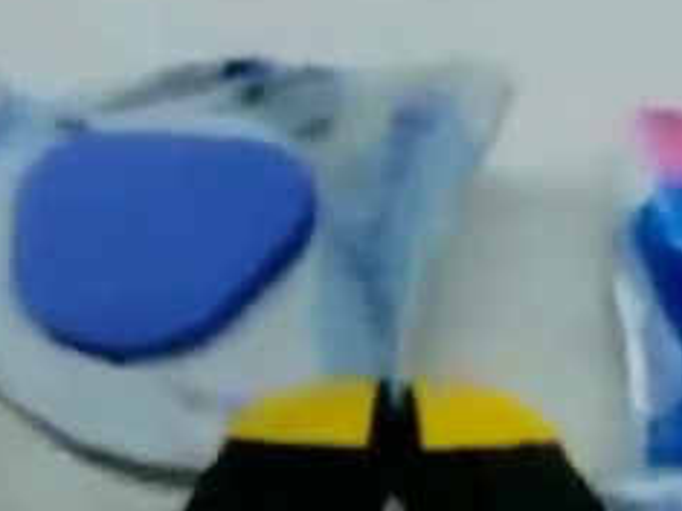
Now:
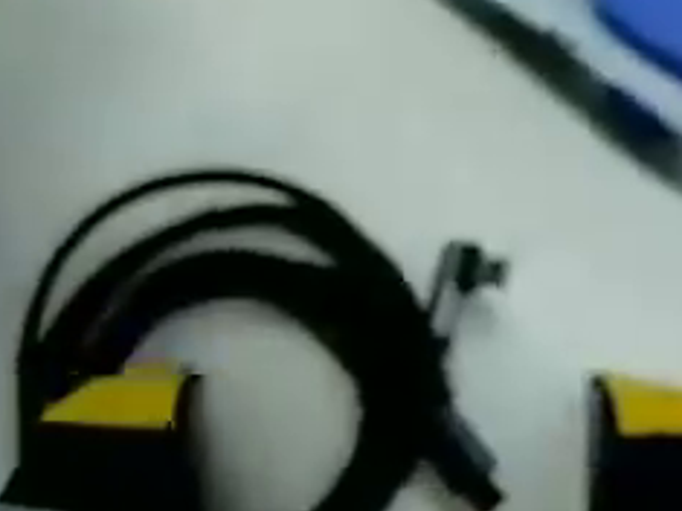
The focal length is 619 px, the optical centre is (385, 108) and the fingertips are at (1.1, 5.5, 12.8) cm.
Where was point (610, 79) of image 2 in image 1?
[19, 394]
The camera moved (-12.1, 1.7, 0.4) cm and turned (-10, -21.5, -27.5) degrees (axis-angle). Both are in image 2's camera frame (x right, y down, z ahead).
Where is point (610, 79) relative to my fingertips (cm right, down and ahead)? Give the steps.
Same point in image 1: (19, 394)
Lens distortion: too large to triangulate
Depth ≈ 16.2 cm
Right of the camera ≈ 6.2 cm
Down from the camera ≈ -0.8 cm
From the fingertips = (right, down, depth) − fingertips = (6.2, -0.8, 16.2) − (1.1, 5.5, 12.8) = (5.1, -6.3, 3.4) cm
Would closing now pinch that exact spot? no
